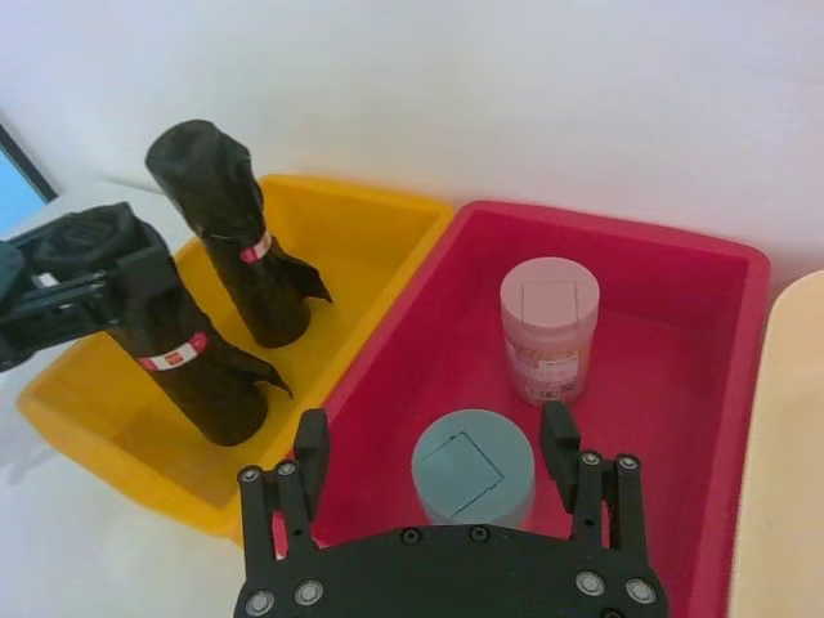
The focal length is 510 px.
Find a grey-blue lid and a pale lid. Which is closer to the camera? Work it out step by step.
Grey-blue lid: pixel (473, 468), depth ≈ 20.0 cm
Pale lid: pixel (550, 328), depth ≈ 24.6 cm
Comparison: 20.0 < 24.6
Answer: grey-blue lid
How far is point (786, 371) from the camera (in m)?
0.284
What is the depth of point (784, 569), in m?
0.232
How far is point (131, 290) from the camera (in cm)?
21.6
